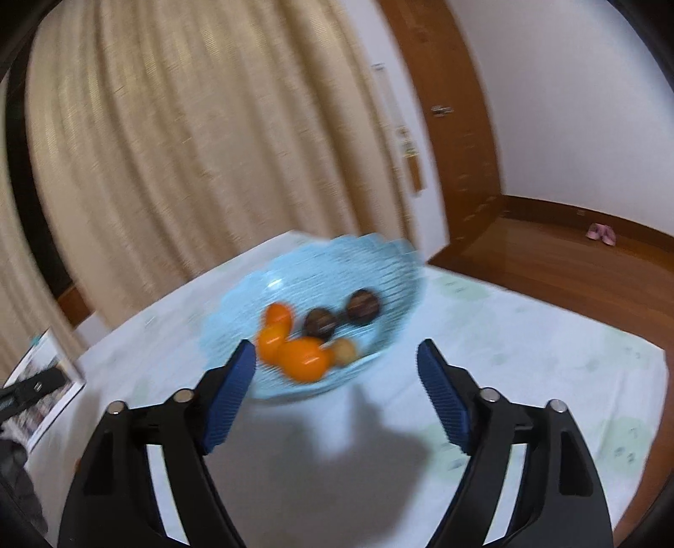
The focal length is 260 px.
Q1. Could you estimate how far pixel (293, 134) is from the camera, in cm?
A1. Pixel (293, 134) sits 75.4 centimeters from the camera.

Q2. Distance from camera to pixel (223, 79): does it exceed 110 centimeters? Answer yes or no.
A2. no

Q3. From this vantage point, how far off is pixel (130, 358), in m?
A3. In this image, the depth of pixel (130, 358) is roughly 0.339 meters.

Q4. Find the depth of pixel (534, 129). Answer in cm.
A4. Looking through the camera, pixel (534, 129) is about 131.5 centimeters away.

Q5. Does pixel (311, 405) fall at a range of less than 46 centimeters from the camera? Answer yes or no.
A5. yes

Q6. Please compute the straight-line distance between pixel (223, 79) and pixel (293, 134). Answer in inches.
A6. A straight line from pixel (223, 79) to pixel (293, 134) would be 12.6 inches long.

